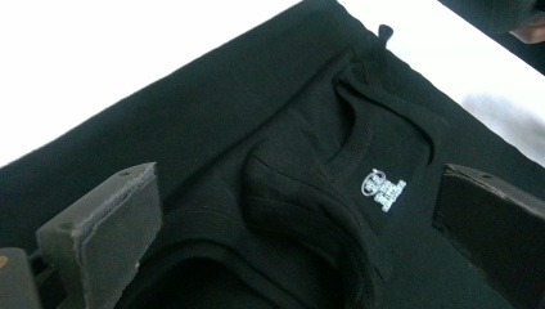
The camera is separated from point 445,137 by 261 mm.
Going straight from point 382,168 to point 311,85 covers 89 mm.
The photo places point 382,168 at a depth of 215 mm.
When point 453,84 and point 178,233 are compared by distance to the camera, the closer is point 178,233.
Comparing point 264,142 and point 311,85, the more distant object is point 311,85.
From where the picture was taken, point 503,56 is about 408 mm away.
